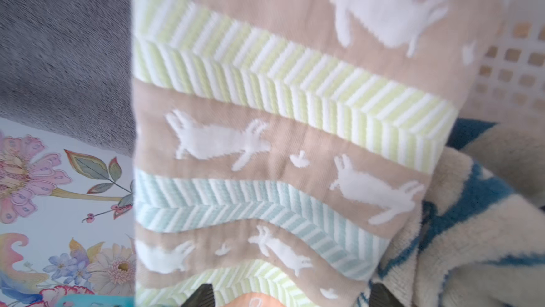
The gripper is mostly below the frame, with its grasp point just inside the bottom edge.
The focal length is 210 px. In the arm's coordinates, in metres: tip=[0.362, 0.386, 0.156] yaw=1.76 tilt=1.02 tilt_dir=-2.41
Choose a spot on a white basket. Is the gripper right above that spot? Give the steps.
White basket: at (533, 90)
Going straight down, the gripper lands at: (331, 292)
Offset right in the image ≈ 0.112 m
Offset up in the image ≈ 0.101 m
Image right, in the arm's axes = (cos(yaw), sin(yaw)) = (cos(1.76), sin(1.76)) = (-0.188, 0.982)
Image up, in the arm's axes = (-sin(yaw), cos(yaw)) = (-0.982, -0.188)
Move = offset right × image right + offset up × image up = 0.112 × (-0.188, 0.982) + 0.101 × (-0.982, -0.188) = (-0.120, 0.091) m
New position = tip + move = (0.362, 0.386) + (-0.120, 0.091) = (0.242, 0.477) m
Distance to move = √((-0.120)² + 0.091²) = 0.151 m
Lined up (within 0.02 m)? 0.151 ≥ 0.02, so no
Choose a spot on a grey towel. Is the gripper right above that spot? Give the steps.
Grey towel: at (63, 41)
Going straight down, the gripper lands at: (331, 292)
Offset right in the image ≈ -0.301 m
Offset up in the image ≈ 0.275 m
Image right, in the arm's axes = (cos(yaw), sin(yaw)) = (cos(1.76), sin(1.76)) = (-0.188, 0.982)
Image up, in the arm's axes = (-sin(yaw), cos(yaw)) = (-0.982, -0.188)
Move = offset right × image right + offset up × image up = -0.301 × (-0.188, 0.982) + 0.275 × (-0.982, -0.188) = (-0.213, -0.347) m
New position = tip + move = (0.362, 0.386) + (-0.213, -0.347) = (0.149, 0.039) m
Distance to move = √((-0.213)² + (-0.347)²) = 0.407 m
Lined up (within 0.02 m)? 0.407 ≥ 0.02, so no
